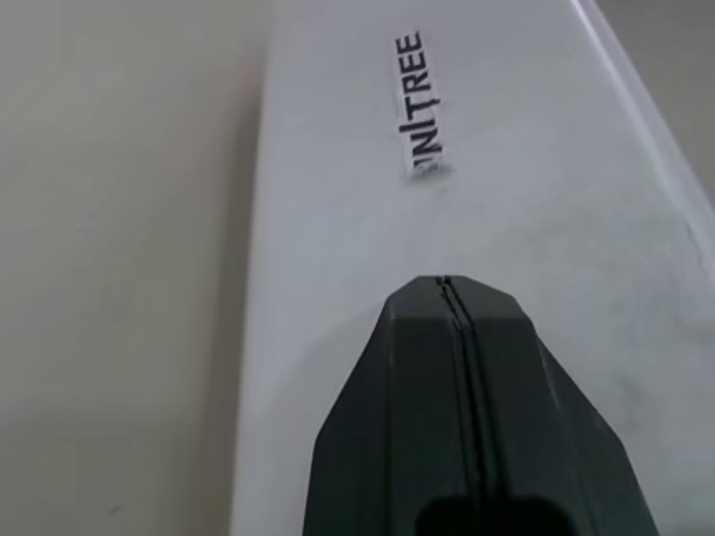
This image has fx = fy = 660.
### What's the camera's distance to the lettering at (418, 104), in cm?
About 13.2 centimetres.

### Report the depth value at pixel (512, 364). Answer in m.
About 0.068 metres.

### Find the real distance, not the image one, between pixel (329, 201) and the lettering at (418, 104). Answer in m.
About 0.028 metres.

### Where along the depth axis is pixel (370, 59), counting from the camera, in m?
About 0.146 metres.

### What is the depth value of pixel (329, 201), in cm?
About 12.4 centimetres.

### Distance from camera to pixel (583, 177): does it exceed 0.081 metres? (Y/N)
Y.

